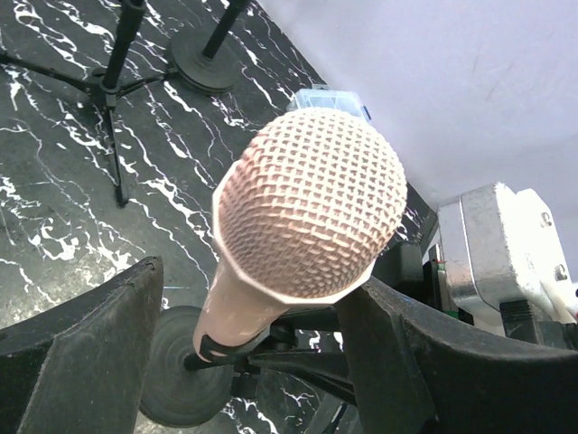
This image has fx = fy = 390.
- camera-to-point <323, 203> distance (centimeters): 8.2
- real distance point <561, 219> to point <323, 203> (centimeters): 74.9
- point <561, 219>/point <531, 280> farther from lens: point <561, 219>
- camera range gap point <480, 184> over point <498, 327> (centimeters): 58.2
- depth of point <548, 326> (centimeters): 12.8
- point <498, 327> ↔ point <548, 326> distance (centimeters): 1.4
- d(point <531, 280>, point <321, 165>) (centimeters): 8.7
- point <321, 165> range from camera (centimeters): 8.3
